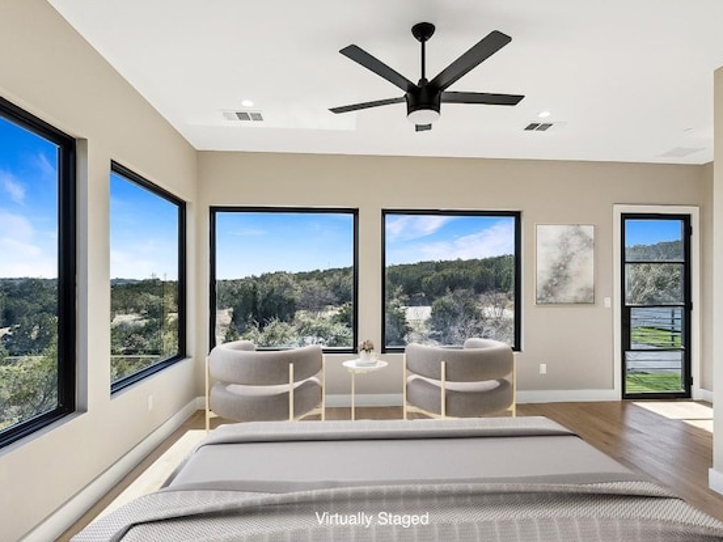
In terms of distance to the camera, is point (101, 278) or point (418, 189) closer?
point (101, 278)

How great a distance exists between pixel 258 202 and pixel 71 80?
2270 mm

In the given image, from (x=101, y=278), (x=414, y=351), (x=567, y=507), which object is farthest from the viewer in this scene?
(x=414, y=351)

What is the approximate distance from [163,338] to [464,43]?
3.32 meters

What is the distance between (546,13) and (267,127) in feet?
7.81

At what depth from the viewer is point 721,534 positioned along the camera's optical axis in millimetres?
1185

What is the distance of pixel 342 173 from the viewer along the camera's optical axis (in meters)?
4.60

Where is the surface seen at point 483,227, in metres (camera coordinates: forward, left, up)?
(4.86, -1.35, 0.48)

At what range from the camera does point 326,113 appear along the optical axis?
3.53 metres

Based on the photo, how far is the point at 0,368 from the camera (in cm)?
205

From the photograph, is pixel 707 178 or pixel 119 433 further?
pixel 707 178

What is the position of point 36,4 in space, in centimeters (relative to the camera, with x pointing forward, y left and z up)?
(208, 151, 124)

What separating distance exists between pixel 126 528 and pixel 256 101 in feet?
9.41

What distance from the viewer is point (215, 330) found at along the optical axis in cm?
460

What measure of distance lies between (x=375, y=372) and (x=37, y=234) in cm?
319

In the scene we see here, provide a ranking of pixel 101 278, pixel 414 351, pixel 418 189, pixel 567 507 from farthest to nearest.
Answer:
pixel 418 189, pixel 414 351, pixel 101 278, pixel 567 507

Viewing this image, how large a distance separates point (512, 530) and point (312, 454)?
82 cm

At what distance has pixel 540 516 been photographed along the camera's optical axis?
126cm

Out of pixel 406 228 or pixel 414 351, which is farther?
pixel 406 228

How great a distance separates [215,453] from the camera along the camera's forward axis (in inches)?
70.3

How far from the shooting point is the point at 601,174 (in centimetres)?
480

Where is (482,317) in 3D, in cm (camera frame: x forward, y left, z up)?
(485, -134, -51)

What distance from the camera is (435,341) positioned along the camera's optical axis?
483 centimetres
